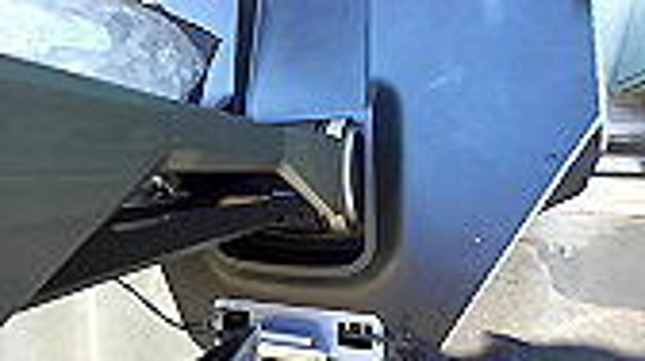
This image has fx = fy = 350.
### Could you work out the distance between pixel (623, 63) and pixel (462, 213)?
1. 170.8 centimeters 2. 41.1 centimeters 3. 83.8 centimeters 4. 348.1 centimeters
2

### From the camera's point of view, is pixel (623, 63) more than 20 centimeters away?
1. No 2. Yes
2

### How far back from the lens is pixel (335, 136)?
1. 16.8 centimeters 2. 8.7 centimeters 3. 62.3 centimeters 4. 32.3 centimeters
4

